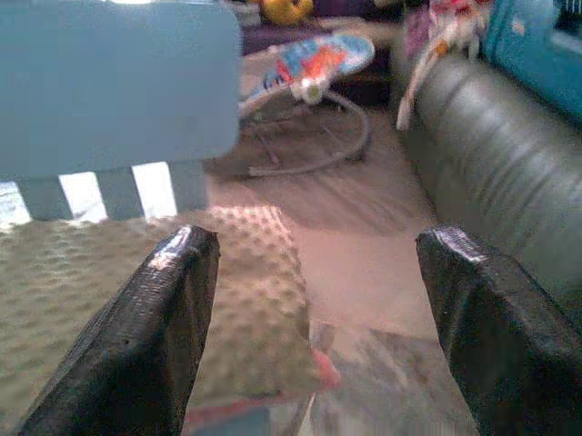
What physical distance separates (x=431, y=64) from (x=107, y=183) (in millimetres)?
857

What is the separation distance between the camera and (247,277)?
37.9 centimetres

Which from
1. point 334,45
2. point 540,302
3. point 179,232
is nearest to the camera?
point 540,302

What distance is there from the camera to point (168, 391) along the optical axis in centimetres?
6.6

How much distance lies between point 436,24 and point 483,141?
1.727 feet

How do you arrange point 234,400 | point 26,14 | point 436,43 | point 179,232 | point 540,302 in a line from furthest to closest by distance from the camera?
point 436,43
point 26,14
point 234,400
point 179,232
point 540,302

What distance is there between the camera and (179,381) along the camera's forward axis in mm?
71

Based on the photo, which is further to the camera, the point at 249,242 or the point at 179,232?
the point at 249,242

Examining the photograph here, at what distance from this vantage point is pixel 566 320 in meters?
0.061

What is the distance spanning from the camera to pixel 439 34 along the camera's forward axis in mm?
995

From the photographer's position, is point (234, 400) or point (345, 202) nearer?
point (234, 400)

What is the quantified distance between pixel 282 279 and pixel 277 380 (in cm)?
9.5

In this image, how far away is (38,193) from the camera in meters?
0.458

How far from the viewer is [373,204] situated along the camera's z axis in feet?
3.660

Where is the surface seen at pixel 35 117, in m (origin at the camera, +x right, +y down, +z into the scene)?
(-0.289, -0.109, 0.416)

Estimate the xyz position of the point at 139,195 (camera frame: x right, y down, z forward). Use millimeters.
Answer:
(-206, -26, 500)

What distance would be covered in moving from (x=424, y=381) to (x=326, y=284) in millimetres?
291

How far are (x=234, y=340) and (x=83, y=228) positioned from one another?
25.2cm

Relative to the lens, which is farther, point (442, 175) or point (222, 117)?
point (442, 175)

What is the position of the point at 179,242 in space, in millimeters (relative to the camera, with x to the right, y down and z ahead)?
(-26, 6, 86)

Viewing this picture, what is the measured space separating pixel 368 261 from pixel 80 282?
2.291 feet

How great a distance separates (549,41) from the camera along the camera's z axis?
2.078 feet

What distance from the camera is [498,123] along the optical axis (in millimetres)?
669
